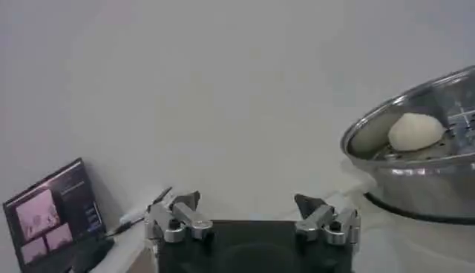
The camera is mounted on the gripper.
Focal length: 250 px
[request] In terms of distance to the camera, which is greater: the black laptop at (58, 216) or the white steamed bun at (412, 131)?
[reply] the black laptop
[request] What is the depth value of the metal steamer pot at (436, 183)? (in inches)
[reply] 9.2 in
